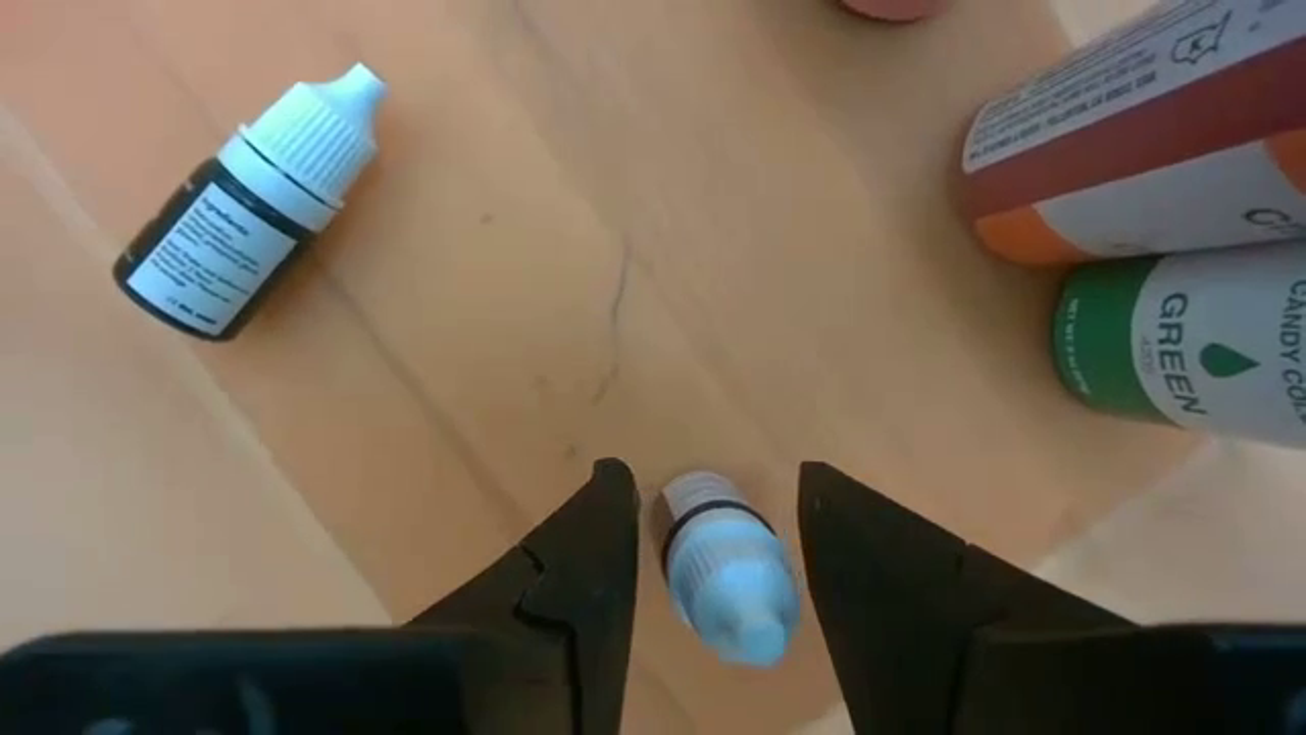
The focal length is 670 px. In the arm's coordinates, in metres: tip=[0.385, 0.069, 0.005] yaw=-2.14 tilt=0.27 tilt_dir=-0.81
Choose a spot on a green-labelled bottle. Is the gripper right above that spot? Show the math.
Green-labelled bottle: at (1184, 358)
Spot straight below the gripper: (720, 485)
Offset right in the image ≈ 0.067 m
Offset up in the image ≈ 0.021 m
Image right, in the arm's axes = (cos(yaw), sin(yaw)) = (cos(-2.14), sin(-2.14)) = (-0.539, -0.842)
Image up, in the arm's axes = (-sin(yaw), cos(yaw)) = (0.842, -0.539)
Move = offset right * image right + offset up * image up = 0.067 * (-0.539, -0.842) + 0.021 * (0.842, -0.539) = (-0.018, -0.068) m
Goal = tip + move = (0.385, 0.069) + (-0.018, -0.068) = (0.367, 0.001) m
Distance to move = sqrt((-0.018)^2 + (-0.068)^2) = 0.070 m
Lined up (within 0.02 m)? 0.070 >= 0.02, so no
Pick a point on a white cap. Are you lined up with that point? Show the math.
White cap: at (311, 141)
Spot straight below the gripper: (720, 485)
Offset right in the image ≈ -0.063 m
Offset up in the image ≈ 0.054 m
Image right, in the arm's axes = (cos(yaw), sin(yaw)) = (cos(-2.14), sin(-2.14)) = (-0.539, -0.842)
Image up, in the arm's axes = (-sin(yaw), cos(yaw)) = (0.842, -0.539)
Move = offset right * image right + offset up * image up = -0.063 * (-0.539, -0.842) + 0.054 * (0.842, -0.539) = (0.079, 0.024) m
Goal = tip + move = (0.385, 0.069) + (0.079, 0.024) = (0.464, 0.093) m
Distance to move = sqrt(0.079^2 + 0.024^2) = 0.083 m
Lined up (within 0.02 m)? 0.083 >= 0.02, so no
